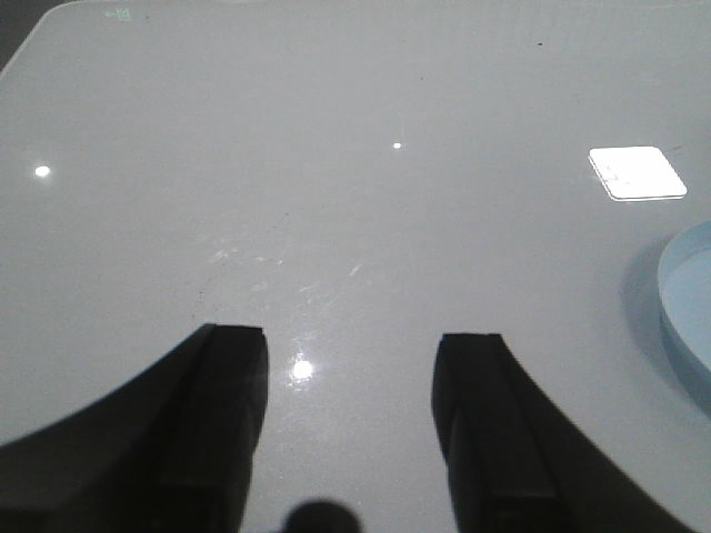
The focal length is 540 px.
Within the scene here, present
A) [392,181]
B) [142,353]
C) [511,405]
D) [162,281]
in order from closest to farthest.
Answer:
[511,405]
[142,353]
[162,281]
[392,181]

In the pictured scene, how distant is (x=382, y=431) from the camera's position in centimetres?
32.4

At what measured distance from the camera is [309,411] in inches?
13.09

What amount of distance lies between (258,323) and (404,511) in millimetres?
154

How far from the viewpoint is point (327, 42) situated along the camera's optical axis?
0.673 metres

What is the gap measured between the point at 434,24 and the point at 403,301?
0.455 metres

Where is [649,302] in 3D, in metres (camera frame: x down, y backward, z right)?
(0.043, -0.388, 0.207)

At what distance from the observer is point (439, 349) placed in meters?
0.111

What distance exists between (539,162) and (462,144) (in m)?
0.072

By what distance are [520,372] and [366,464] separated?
0.771 feet

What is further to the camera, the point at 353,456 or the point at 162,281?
the point at 162,281

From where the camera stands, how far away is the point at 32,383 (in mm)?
348

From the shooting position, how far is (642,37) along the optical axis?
0.672m

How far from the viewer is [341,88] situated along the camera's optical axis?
59.7cm

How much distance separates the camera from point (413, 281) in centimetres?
40.3

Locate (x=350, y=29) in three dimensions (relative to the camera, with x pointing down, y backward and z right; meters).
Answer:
(-0.271, -0.697, -0.008)

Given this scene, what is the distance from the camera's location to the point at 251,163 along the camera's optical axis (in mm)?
504

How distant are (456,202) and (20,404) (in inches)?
13.56

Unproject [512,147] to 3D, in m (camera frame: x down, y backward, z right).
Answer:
(-0.090, -0.517, 0.148)

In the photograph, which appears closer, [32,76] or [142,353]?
[142,353]

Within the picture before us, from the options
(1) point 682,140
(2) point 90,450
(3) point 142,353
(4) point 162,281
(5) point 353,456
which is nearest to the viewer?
(2) point 90,450

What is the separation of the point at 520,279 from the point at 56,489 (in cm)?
37.5

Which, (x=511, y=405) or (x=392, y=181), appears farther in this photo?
(x=392, y=181)
